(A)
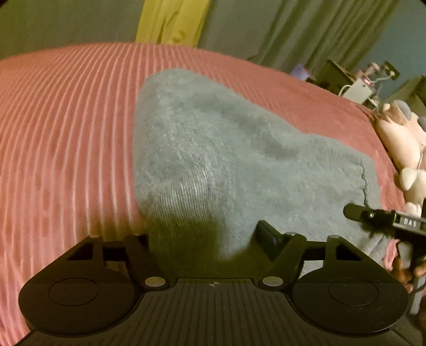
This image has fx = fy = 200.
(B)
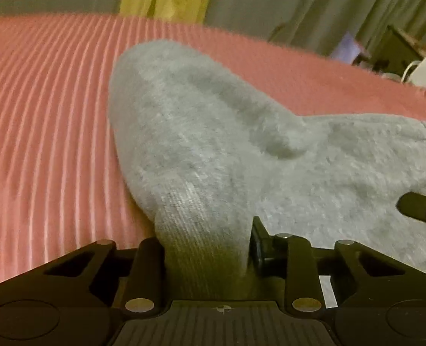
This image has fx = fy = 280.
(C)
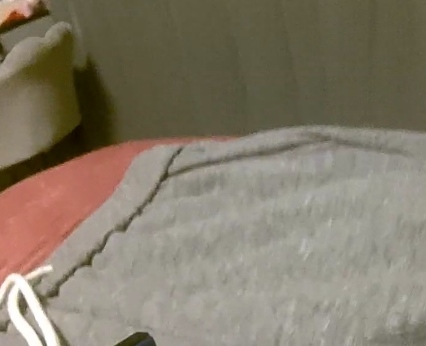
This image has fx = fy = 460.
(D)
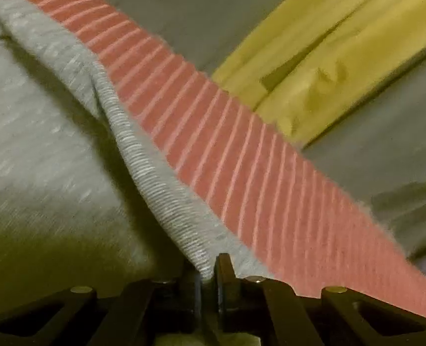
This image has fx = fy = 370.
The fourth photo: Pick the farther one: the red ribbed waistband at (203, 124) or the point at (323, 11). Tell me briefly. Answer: Looks like the point at (323, 11).
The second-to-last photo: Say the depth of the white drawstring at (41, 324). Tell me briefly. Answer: About 22.0cm.
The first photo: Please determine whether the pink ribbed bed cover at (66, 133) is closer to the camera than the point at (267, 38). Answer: Yes.
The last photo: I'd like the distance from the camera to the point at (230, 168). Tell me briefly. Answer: Roughly 24.3cm from the viewpoint.
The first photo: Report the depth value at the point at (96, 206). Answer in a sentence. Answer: It's roughly 13.9cm from the lens.
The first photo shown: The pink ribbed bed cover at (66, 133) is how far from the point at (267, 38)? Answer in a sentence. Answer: It comes to 113.4cm.
